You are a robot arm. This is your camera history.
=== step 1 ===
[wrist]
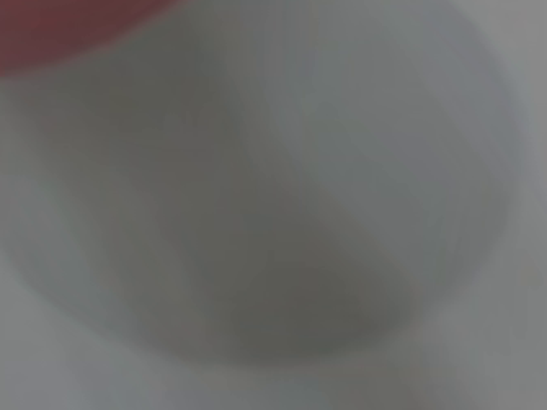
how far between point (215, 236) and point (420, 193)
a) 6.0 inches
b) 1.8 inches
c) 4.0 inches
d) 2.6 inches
d
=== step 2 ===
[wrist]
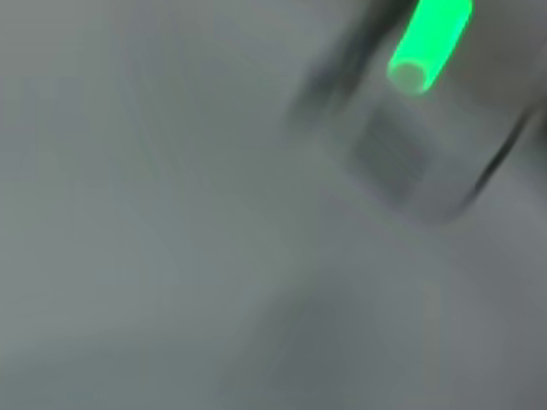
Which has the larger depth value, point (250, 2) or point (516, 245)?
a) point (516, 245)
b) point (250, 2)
b
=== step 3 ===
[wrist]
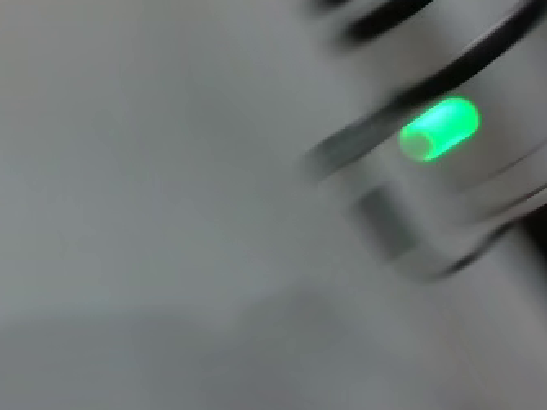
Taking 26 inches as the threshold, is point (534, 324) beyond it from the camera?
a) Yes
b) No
b
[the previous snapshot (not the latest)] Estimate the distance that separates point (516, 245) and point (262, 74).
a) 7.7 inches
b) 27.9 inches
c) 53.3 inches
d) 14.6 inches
a
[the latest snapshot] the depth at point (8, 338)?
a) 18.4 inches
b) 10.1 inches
a
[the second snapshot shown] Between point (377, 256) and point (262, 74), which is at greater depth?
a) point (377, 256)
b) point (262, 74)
b
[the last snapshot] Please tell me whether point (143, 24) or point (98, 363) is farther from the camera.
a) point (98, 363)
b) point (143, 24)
b
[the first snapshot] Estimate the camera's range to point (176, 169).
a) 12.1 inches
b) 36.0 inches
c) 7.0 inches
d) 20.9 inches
a
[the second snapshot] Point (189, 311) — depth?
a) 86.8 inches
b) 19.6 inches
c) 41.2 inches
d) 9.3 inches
b
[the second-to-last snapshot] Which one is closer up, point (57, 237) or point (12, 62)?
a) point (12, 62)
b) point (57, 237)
b
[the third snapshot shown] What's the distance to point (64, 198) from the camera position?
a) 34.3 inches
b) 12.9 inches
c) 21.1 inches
c
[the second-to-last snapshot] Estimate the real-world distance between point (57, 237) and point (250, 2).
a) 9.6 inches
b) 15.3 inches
a
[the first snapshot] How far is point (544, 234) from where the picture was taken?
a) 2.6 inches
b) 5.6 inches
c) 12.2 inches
c
